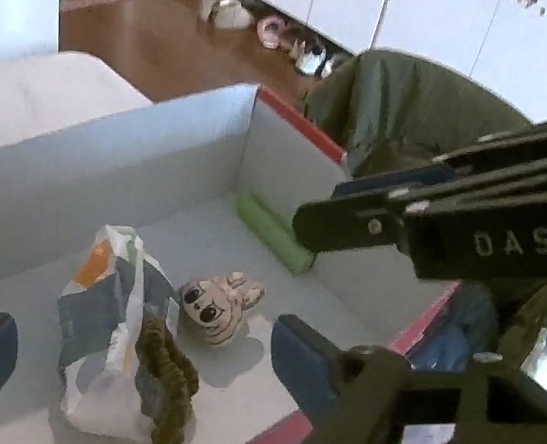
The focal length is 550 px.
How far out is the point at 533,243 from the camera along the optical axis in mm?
117

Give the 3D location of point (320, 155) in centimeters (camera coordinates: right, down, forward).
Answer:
(3.3, -4.6, 37.9)

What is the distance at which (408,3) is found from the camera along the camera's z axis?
6.013ft

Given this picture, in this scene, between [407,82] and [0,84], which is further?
[407,82]

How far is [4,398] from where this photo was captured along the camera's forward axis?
0.286 m

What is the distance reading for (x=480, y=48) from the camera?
1712mm

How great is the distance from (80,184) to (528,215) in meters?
0.296

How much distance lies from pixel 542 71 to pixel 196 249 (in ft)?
5.188

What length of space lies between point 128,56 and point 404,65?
163.4 cm

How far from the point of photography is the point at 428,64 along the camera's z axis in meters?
0.715

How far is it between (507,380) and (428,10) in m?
1.933

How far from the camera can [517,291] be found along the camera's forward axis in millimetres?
650

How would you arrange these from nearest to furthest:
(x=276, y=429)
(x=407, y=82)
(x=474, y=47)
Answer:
(x=276, y=429) < (x=407, y=82) < (x=474, y=47)

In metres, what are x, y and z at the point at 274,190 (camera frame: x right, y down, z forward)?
(0.001, -0.025, 0.432)

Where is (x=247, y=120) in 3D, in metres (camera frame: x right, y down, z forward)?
(-0.019, -0.079, 0.423)

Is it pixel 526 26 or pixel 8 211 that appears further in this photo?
pixel 526 26

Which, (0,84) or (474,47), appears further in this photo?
(474,47)

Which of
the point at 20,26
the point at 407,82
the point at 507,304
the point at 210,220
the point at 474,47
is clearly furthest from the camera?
the point at 474,47

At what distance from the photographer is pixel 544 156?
175mm

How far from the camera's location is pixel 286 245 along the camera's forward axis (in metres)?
0.421

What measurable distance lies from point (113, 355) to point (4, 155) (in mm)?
138

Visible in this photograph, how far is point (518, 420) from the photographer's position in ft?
0.281

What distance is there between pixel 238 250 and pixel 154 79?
173.1cm
